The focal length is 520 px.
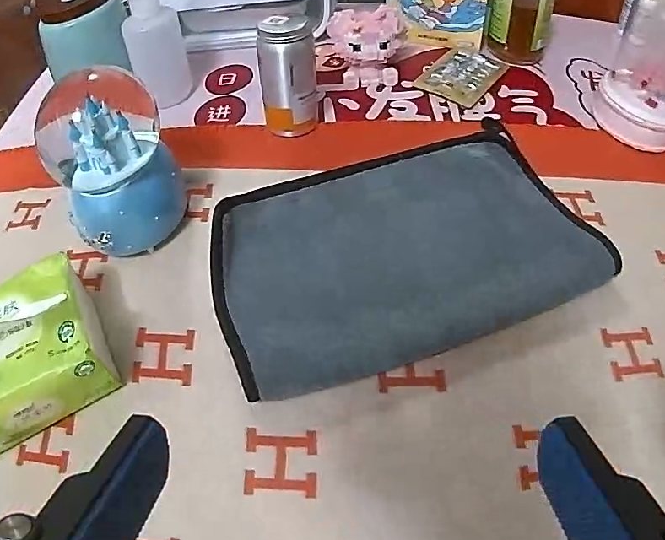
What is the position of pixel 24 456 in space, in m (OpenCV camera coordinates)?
(-0.224, 0.132, 0.311)

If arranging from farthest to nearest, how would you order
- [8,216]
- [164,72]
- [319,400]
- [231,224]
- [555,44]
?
1. [555,44]
2. [164,72]
3. [8,216]
4. [231,224]
5. [319,400]

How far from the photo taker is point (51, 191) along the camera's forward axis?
46.9 centimetres

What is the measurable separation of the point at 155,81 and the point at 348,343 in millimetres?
370

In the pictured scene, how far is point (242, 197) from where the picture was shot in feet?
1.390

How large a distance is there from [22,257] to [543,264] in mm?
447

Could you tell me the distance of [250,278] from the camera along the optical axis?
0.379 meters

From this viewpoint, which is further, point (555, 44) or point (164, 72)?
point (555, 44)

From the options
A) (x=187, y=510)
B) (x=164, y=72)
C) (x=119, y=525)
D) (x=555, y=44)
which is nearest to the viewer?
(x=119, y=525)

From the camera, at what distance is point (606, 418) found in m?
0.314

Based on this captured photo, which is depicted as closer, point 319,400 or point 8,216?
point 319,400

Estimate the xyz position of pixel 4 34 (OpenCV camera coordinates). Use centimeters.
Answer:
(-93.3, -67.4, 115.0)

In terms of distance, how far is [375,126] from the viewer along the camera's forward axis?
0.498 m

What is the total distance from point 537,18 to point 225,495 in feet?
1.866

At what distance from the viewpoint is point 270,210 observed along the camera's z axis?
42.0cm

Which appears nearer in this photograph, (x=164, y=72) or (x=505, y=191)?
(x=505, y=191)

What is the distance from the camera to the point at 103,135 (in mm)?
353

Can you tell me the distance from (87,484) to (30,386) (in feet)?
0.822

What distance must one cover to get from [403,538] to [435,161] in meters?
0.310

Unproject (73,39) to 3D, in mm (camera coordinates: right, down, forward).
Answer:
(-276, -246, 465)

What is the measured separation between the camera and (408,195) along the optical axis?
425 mm

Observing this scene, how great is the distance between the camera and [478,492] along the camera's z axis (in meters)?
0.292

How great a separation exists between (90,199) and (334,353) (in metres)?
0.217
